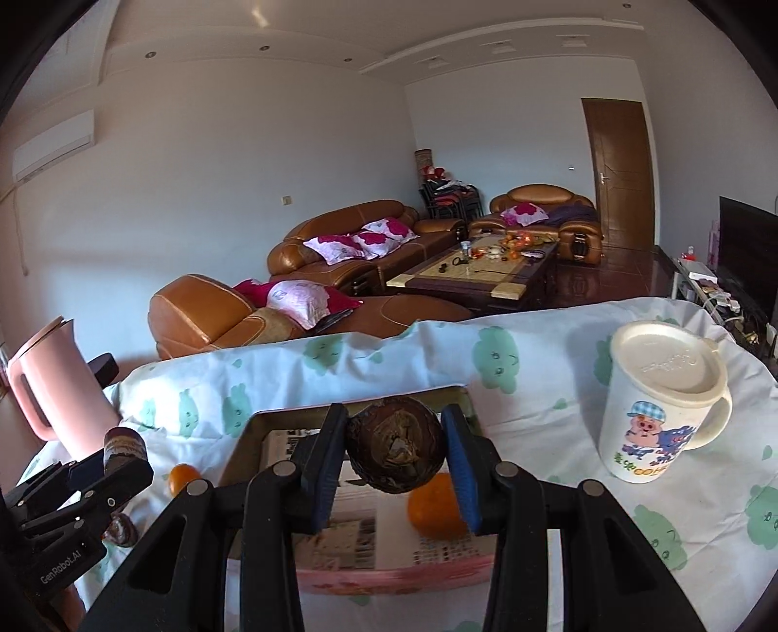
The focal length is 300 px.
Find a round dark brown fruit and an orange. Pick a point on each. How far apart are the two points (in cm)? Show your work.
Round dark brown fruit: at (395, 442), depth ≈ 10.1 cm
Orange: at (182, 475), depth ≈ 20.7 cm
Gap across the image ≈ 22.0 cm
Depth gap = 20.7 - 10.1 = 10.6 cm
Total distance = √(gap across the image² + depth gap²) = √(22.0² + 10.6²) = 24.4 cm
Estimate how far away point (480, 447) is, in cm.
8.7
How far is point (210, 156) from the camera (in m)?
1.862
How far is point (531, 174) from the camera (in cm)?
329.7
